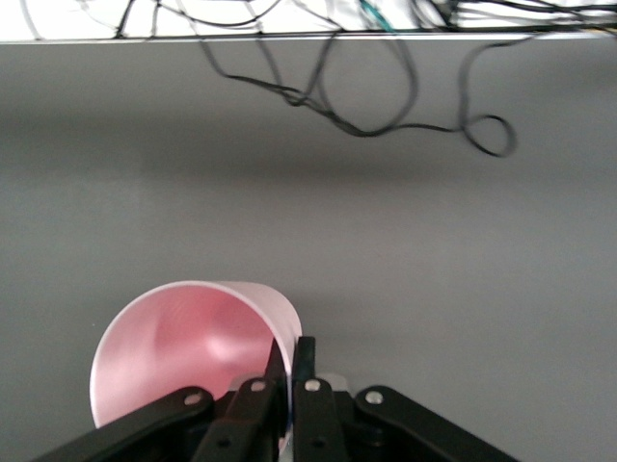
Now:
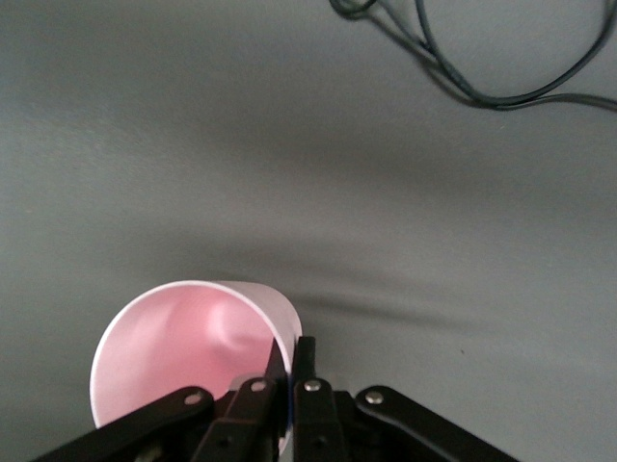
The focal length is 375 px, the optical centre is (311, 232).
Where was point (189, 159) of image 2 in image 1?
[229, 185]
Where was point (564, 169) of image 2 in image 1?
[409, 159]
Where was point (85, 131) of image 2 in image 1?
[174, 180]
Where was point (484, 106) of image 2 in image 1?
[366, 136]
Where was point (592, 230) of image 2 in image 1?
[428, 186]
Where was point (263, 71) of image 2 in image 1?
[258, 137]
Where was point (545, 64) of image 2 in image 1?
[390, 112]
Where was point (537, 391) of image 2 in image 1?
[419, 269]
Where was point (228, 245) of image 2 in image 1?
[255, 224]
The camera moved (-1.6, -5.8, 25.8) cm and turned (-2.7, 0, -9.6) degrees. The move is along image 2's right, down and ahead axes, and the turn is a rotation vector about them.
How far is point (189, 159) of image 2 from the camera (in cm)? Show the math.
In image 1: (229, 185)
Lens distortion: small
Corrected for the turn = (229, 185) rotated by (2.7, 0, 9.6) degrees = (239, 154)
Parallax in x = 239 - 189 = 50 px
Pixels from centre = 239 - 311 = -72 px
Depth = (focal length · move right - pixels from centre · move ahead) / parallax = (375 · (-1.6) - (-72) · 25.8) / 50 = (-600 - (-1857.6)) / 50 = 1257.6 / 50 = 25.2 cm
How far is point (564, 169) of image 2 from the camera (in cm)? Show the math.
In image 1: (409, 159)
Lens distortion: small
Corrected for the turn = (409, 159) rotated by (2.7, 0, 9.6) degrees = (422, 158)
Parallax in x = 422 - 564 = -142 px
Pixels from centre = 422 - 311 = 111 px
Depth = (focal length · move right - pixels from centre · move ahead) / parallax = (375 · (-1.6) - 111 · 25.8) / (-142) = (-600 - 2863.8) / (-142) = -3463.8 / (-142) = 24.4 cm
